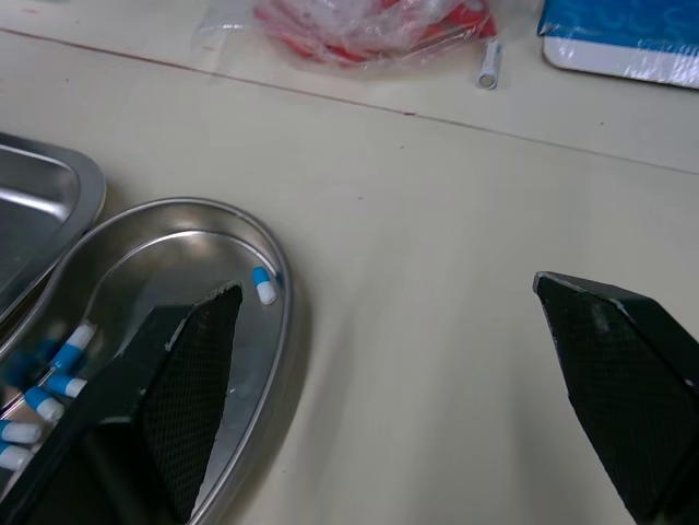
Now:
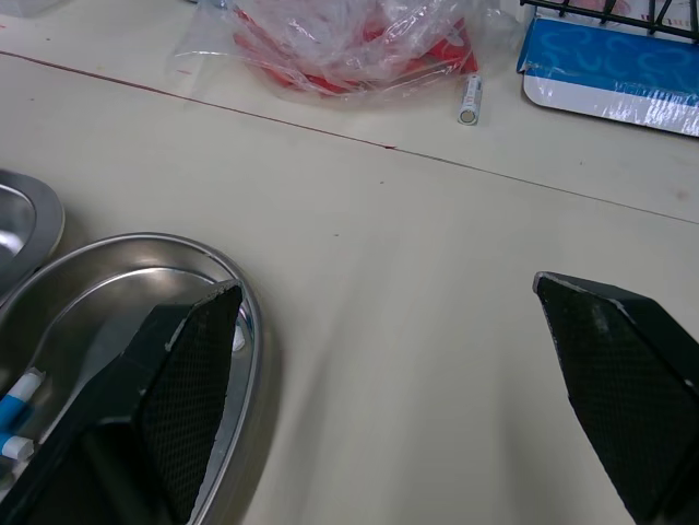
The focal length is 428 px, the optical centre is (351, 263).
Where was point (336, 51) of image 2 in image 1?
[355, 20]
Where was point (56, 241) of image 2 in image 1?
[99, 207]
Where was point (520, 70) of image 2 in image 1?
[540, 33]
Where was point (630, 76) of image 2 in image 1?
[655, 32]
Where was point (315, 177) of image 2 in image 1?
[337, 144]
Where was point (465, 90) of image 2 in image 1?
[484, 54]
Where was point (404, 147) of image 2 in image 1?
[424, 113]
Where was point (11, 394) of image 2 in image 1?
[69, 342]
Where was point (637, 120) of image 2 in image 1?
[661, 78]
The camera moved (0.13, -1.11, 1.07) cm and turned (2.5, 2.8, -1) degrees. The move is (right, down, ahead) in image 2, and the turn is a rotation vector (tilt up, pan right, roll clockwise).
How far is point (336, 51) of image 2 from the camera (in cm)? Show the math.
Same point in image 1: (355, 20)
Lens distortion: small
Without the rotation = (355, 20) rotated by (-2.5, -2.8, 1) degrees = (338, 44)
Disparity in y = 44 − 51 = -7 px, too small to triangulate
Depth by eye ≈ 26.1 cm
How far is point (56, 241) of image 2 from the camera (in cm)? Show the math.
Same point in image 1: (99, 207)
Lens distortion: small
Without the rotation = (99, 207) rotated by (-2.5, -2.8, 1) degrees = (72, 220)
Disparity in y = 220 − 241 = -21 px
Pixels from centre = 220 − 263 = -43 px
Depth = (focal length × move down − pixels from centre × move ahead) / disparity = (428 × (-1.11) − (-43) × 1.07) / (-21) = (-475.08 − (-46.01)) / (-21) = -429.07 / (-21) = 20.4 cm
